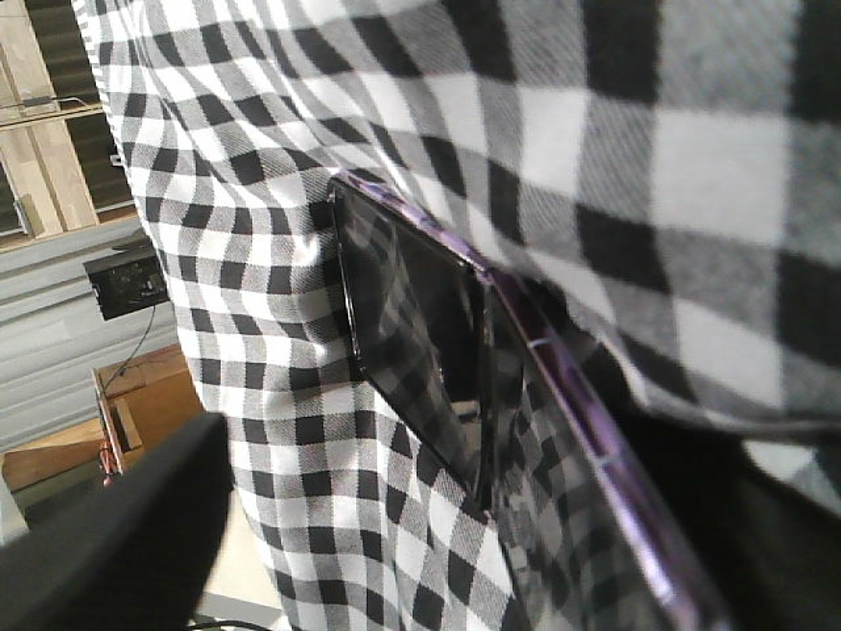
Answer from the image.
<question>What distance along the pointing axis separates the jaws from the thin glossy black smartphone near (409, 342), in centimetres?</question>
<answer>5.4 centimeters</answer>
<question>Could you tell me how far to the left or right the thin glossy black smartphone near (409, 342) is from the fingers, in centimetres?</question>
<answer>0.3 centimeters to the left</answer>
